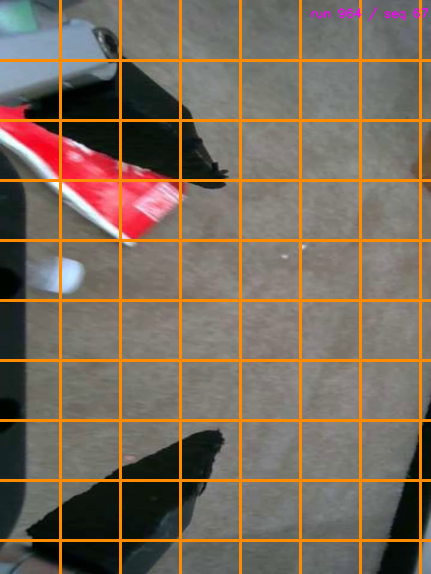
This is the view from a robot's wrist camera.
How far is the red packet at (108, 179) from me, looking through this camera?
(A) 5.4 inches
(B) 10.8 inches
(B)
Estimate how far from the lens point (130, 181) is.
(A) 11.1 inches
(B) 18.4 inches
(A)
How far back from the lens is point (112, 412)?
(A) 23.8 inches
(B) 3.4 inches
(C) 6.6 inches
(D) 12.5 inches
(D)
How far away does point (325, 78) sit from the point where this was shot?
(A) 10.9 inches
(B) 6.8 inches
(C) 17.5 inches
(C)
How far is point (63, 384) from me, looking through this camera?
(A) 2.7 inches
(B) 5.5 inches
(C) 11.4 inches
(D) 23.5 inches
(C)
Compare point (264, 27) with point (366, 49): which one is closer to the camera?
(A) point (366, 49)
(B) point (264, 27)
(B)
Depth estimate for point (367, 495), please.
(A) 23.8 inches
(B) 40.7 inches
(A)
